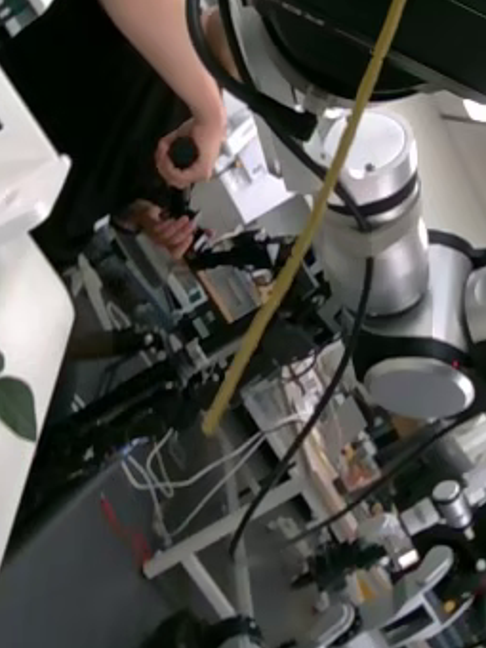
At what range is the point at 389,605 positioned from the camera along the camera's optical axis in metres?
2.211

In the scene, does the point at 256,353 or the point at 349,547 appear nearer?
the point at 256,353

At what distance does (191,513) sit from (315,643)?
1295 millimetres

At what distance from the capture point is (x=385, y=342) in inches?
20.51

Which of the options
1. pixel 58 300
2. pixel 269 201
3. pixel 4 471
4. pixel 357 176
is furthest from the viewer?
pixel 269 201

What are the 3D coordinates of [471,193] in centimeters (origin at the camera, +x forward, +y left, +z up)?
(634.8, -198.7, 113.9)

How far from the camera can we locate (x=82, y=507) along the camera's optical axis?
2.656 meters

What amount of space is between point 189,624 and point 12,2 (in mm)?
4411

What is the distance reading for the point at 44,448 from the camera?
1061 mm

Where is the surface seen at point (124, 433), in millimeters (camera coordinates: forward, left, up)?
(1059, 162, -150)

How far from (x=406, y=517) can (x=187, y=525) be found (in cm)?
137.9

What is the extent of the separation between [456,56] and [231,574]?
346.4 centimetres

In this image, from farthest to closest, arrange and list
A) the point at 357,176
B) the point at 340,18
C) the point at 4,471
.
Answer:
the point at 4,471 > the point at 357,176 > the point at 340,18

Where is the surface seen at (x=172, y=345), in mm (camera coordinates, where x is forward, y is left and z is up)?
(1158, 107, -31)

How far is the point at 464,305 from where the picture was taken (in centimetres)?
53.0

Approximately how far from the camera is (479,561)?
7.081ft

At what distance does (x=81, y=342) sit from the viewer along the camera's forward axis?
1162 millimetres

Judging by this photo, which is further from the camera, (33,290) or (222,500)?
(222,500)

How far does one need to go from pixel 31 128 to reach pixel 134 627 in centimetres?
205.7

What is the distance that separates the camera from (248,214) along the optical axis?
10.257 feet

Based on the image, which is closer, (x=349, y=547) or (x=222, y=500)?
(x=349, y=547)

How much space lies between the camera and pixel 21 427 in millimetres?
675

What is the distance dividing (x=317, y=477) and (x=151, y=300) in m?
2.067
